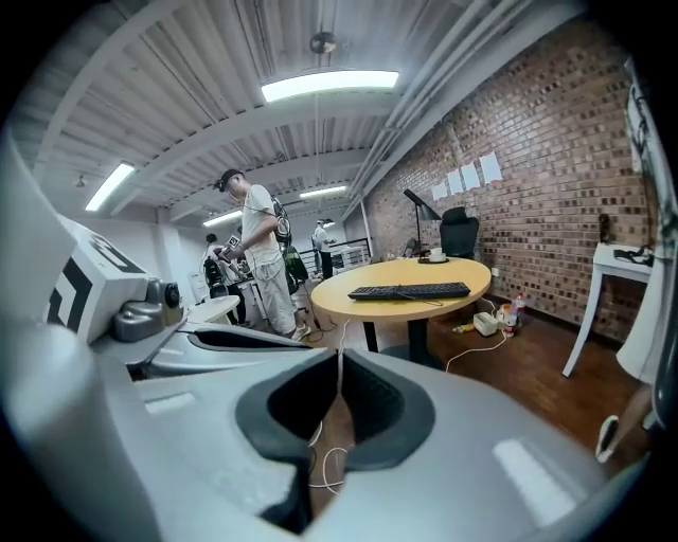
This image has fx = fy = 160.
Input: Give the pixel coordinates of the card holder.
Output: I don't see any card holder in this image.
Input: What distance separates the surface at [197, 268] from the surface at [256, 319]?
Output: 290cm
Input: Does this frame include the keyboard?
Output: yes
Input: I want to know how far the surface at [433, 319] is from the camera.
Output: 161cm
